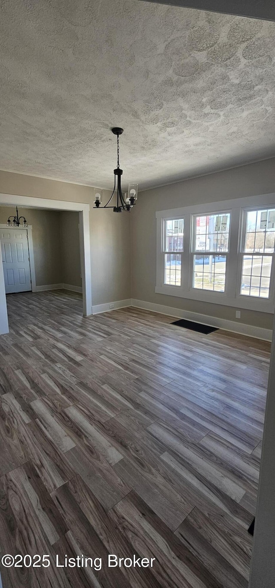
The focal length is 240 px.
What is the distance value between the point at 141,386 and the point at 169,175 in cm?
371

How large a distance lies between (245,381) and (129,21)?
10.3 feet

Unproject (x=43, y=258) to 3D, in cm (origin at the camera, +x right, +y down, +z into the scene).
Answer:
(-323, -123, 834)

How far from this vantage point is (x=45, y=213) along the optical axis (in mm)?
8188

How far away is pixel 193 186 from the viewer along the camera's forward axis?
4.54 meters

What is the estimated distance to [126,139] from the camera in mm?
2852

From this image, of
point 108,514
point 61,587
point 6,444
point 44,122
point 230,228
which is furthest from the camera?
point 230,228

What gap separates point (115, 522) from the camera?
1.32 meters

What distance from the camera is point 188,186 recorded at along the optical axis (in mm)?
4629

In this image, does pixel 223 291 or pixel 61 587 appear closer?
pixel 61 587

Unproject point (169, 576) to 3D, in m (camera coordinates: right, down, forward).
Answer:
(0.15, 1.29, 1.11)

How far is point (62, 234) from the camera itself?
8531 millimetres

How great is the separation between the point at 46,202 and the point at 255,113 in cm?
353

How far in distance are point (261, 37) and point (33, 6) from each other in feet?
4.34

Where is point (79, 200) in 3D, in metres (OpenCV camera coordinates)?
(-1.17, -1.90, 4.94)

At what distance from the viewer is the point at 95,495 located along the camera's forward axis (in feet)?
4.83

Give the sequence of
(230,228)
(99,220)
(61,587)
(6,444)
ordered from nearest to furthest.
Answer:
1. (61,587)
2. (6,444)
3. (230,228)
4. (99,220)

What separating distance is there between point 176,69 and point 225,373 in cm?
293

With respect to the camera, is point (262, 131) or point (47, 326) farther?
point (47, 326)

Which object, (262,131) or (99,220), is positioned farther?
(99,220)

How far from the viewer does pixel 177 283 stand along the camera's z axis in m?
5.17

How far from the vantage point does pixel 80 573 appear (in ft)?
3.69

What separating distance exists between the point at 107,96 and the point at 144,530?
3005 millimetres
